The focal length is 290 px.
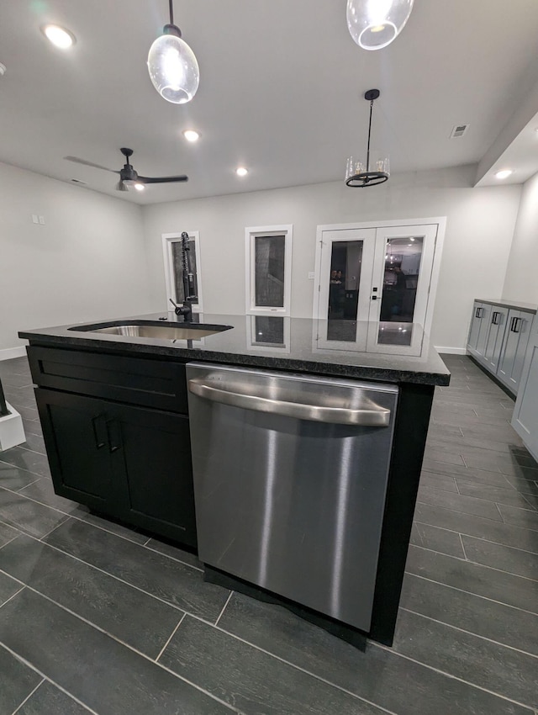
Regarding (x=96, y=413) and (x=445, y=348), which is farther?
(x=445, y=348)

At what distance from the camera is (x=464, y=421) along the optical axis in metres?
2.48

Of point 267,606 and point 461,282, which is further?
point 461,282

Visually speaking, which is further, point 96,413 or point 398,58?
point 398,58

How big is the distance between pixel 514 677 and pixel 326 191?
17.5 ft

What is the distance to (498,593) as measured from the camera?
111 cm

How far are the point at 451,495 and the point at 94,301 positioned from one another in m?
6.08

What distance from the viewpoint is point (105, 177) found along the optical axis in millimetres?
4523

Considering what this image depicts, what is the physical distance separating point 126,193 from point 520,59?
18.8ft

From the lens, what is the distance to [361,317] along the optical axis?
4898 mm

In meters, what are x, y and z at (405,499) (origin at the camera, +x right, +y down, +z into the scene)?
(0.38, 0.40, 0.80)

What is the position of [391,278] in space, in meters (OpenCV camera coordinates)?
(1.96, -1.28, 4.61)

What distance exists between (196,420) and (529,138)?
13.1 ft

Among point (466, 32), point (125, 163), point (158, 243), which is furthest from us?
point (158, 243)

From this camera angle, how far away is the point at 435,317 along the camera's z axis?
4602mm

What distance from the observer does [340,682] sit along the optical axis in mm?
854

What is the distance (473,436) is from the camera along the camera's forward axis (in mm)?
2230

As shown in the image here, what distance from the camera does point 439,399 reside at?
2.92 meters

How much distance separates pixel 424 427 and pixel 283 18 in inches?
104

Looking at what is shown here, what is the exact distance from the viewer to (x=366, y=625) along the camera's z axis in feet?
2.95

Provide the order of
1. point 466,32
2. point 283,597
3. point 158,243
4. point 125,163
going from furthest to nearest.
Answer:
1. point 158,243
2. point 125,163
3. point 466,32
4. point 283,597

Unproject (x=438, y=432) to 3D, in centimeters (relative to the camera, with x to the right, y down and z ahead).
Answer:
(135, 60, 229)

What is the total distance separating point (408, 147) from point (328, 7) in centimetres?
230
